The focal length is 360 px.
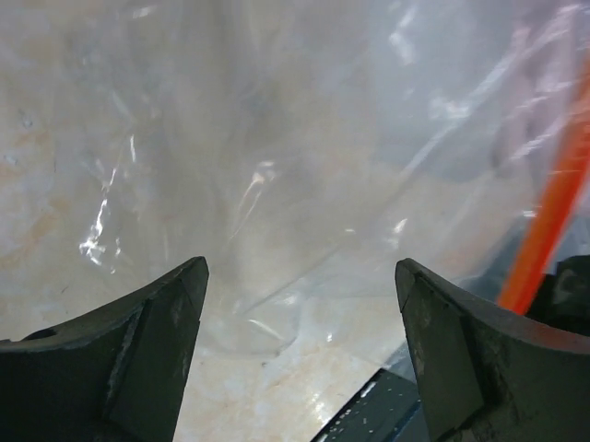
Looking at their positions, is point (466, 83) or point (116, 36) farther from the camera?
point (466, 83)

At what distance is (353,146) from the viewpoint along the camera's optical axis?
0.34m

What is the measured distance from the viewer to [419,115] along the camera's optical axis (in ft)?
1.29

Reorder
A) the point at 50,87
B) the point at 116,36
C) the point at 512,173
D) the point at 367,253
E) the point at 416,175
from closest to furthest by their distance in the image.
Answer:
the point at 50,87 < the point at 116,36 < the point at 367,253 < the point at 416,175 < the point at 512,173

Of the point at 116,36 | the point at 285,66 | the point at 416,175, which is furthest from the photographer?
the point at 416,175

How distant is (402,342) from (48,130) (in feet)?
1.14

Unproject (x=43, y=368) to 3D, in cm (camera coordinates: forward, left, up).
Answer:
(5.7, 4.1, -2.3)

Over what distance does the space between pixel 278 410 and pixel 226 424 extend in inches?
1.75

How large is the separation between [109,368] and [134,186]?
18.3cm

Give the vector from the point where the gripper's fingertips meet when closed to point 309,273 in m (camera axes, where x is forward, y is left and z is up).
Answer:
(0.159, -0.007, -0.026)

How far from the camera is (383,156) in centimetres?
36.2

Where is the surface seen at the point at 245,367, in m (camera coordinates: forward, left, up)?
(0.274, 0.041, -0.112)

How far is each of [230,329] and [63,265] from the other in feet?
0.39

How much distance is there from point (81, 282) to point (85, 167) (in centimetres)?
7.1

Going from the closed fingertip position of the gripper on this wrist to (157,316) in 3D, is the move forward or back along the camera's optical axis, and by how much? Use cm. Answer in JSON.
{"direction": "back", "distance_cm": 4.9}

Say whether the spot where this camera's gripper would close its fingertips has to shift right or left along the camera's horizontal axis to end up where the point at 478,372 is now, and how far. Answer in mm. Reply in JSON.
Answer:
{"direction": "right", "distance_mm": 39}

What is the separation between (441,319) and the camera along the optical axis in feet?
0.33

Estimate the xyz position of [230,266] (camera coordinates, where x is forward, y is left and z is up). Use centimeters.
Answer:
(27.0, 5.2, -3.4)

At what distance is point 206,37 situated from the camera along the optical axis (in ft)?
0.88

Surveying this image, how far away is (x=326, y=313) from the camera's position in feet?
1.04

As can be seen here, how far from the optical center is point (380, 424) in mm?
341

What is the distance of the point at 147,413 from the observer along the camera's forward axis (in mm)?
94

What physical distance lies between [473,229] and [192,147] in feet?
1.14

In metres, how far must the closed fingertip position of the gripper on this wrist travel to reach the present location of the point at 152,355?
0.07

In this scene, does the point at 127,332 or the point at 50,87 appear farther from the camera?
the point at 50,87

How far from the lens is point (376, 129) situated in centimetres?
35.8

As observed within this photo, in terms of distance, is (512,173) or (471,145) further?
(512,173)
